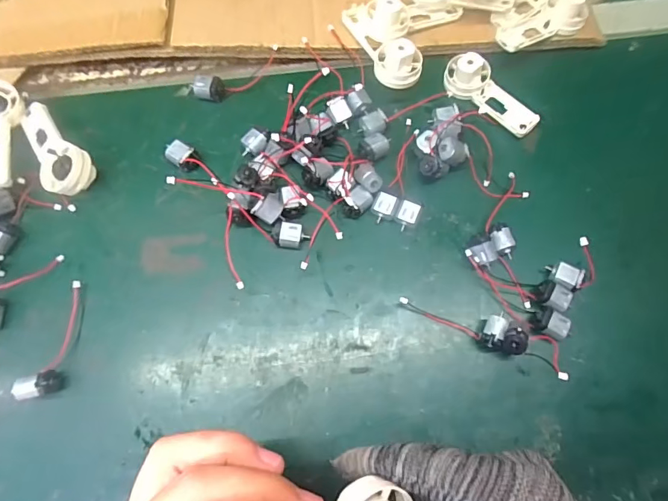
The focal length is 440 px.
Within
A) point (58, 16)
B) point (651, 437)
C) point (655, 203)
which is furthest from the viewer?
point (58, 16)

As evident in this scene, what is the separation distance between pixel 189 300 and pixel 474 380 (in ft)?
0.738

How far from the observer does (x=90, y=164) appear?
0.357 meters

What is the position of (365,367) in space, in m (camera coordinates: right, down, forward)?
(0.024, 0.087, 0.328)

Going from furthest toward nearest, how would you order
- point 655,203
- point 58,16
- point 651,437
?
point 58,16
point 655,203
point 651,437

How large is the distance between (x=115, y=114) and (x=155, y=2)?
10.2cm

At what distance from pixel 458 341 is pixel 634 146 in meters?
0.235

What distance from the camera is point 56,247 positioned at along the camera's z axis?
362 millimetres

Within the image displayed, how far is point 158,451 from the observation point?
8.28 inches

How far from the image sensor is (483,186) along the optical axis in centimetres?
36.7

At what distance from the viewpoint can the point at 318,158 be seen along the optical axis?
36.2 centimetres

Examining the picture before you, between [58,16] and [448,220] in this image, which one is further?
[58,16]

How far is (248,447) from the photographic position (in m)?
0.213

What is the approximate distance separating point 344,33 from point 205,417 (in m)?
0.336

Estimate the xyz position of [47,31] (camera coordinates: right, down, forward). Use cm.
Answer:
(-24.6, -18.9, 39.4)

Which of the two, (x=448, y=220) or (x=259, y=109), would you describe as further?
(x=259, y=109)

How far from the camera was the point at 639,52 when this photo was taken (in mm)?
399

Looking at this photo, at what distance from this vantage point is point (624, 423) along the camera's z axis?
1.023ft

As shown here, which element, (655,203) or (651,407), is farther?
(655,203)

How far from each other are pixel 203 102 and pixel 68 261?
173 mm

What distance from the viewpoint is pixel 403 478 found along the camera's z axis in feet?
0.683

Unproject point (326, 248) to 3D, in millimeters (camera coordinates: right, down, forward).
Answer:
(-5, -2, 357)

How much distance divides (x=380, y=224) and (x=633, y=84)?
10.74 inches
